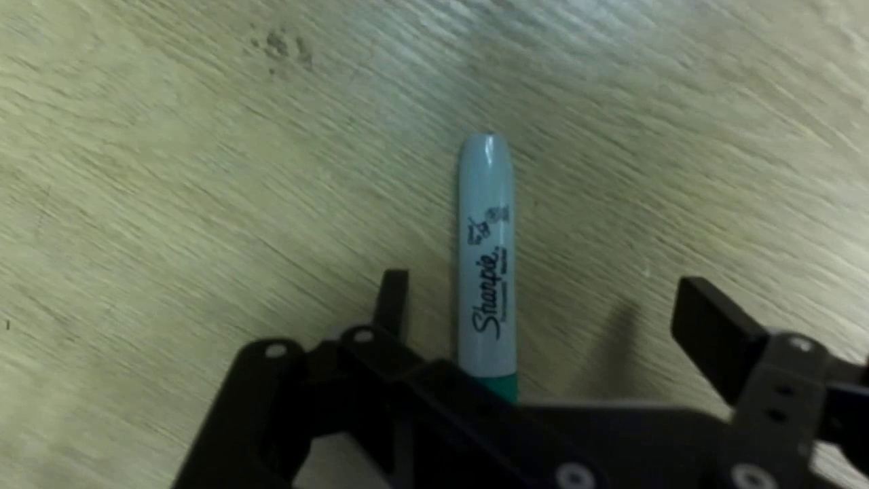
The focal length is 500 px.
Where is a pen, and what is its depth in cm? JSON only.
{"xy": [487, 218], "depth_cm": 17.4}
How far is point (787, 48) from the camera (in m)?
0.18
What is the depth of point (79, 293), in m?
0.20
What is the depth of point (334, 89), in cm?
18.3
